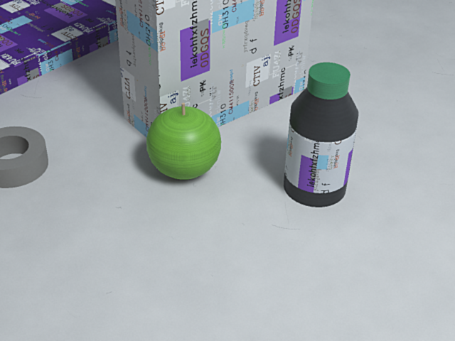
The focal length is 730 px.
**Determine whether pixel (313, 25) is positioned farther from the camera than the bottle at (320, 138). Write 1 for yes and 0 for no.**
1

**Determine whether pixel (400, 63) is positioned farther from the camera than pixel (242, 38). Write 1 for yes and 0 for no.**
1

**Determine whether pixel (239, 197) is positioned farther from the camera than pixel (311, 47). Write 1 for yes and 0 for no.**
0

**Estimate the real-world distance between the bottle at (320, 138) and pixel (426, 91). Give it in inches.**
roughly 8.8 inches

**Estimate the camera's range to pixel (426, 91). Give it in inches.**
About 28.0 inches from the camera.

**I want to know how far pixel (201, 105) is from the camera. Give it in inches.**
Somewhere near 24.7 inches.

